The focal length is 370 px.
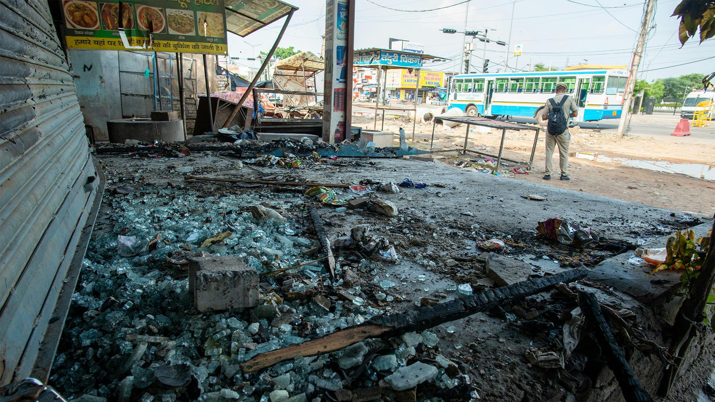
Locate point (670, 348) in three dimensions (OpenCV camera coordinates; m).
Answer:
(1.87, 0.88, 2.19)

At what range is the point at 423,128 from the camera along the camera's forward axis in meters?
19.4

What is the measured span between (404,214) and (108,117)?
9.48 meters

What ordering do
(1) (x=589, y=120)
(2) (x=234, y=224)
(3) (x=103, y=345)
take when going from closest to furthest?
1. (3) (x=103, y=345)
2. (2) (x=234, y=224)
3. (1) (x=589, y=120)

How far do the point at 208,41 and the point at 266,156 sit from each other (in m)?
3.30

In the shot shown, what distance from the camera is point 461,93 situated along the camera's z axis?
24.7 metres

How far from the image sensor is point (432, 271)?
2.43 m

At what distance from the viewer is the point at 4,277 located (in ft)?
4.09

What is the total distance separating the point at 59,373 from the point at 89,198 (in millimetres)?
2260

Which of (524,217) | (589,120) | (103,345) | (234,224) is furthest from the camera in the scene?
(589,120)

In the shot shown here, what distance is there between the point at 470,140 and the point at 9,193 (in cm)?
1503

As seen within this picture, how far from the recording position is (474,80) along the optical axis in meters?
23.5

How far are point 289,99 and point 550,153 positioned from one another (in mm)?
16569

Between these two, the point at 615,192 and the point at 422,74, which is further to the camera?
the point at 422,74

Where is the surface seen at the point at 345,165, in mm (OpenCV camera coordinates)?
(-204, -575, 5984)

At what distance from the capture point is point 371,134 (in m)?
9.45

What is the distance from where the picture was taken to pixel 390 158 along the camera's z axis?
23.3 ft

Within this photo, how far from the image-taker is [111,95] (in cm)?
960

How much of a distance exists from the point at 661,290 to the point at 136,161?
6.34 meters

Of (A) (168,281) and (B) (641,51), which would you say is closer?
(A) (168,281)

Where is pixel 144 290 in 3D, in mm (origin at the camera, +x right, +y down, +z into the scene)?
(-1155, 485, 1986)

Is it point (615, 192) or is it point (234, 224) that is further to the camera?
point (615, 192)

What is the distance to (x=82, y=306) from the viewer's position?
180 cm
